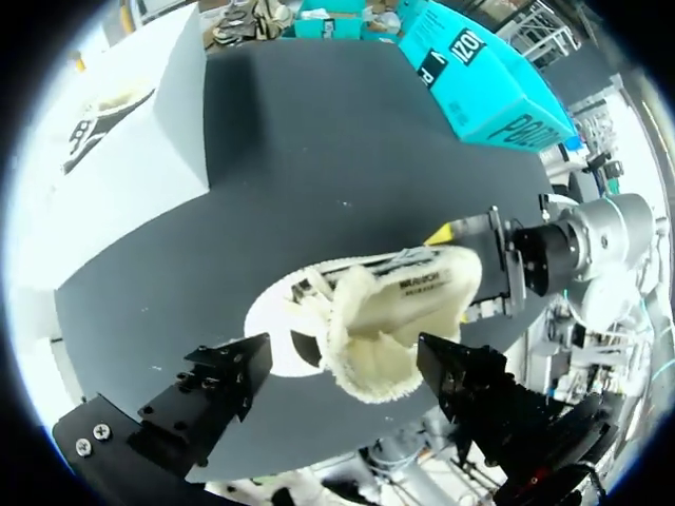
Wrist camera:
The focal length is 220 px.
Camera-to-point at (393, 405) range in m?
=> 0.249 meters
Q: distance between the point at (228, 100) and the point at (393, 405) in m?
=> 0.473 meters
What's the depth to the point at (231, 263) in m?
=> 0.211 meters
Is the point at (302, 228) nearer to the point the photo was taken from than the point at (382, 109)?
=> yes
